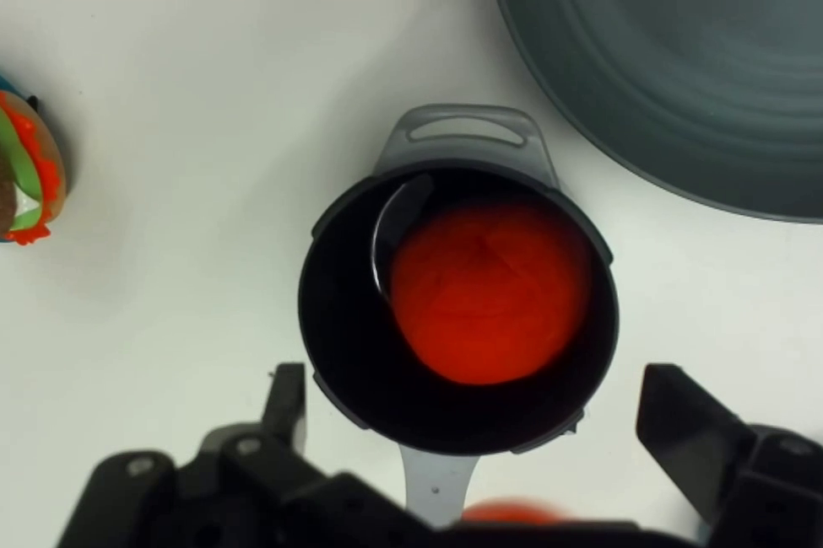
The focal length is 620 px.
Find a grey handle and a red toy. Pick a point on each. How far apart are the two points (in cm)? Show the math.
Grey handle: at (522, 157), depth ≈ 19.9 cm
Red toy: at (492, 266), depth ≈ 21.2 cm
Offset across the image ≈ 3.5 cm
Depth offset = 21.2 − 19.9 = 1.3 cm
Distance = √(offset across the image² + depth offset²) = √(3.5² + 1.3²) = 3.7 cm
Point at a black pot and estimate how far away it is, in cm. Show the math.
Position in the image: (446, 418)
Edges: (458, 105), (458, 455)
Apparent size = 455 − 105 = 350 px
Actual size ≈ 12.8 cm
Distance from the camera = focal length × actual size / apparent size = 620 × 12.8 / 350 = 22.7 cm
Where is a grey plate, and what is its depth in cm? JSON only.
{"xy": [724, 91], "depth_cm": 23.4}
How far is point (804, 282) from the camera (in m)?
0.26
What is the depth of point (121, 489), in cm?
10.2
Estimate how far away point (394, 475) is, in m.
0.36
